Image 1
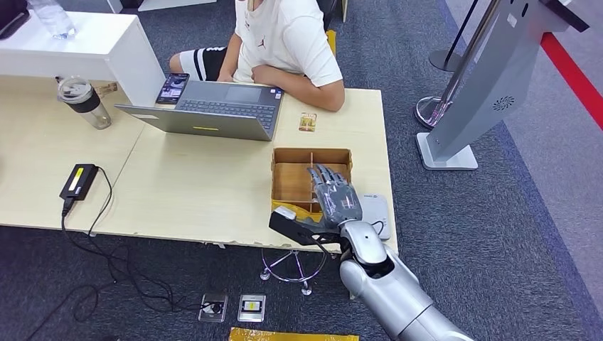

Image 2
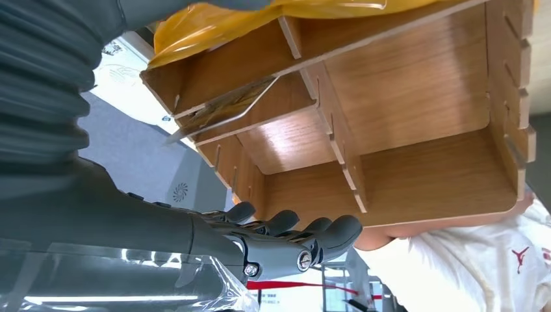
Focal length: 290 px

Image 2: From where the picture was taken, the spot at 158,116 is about 0.293 metres away.
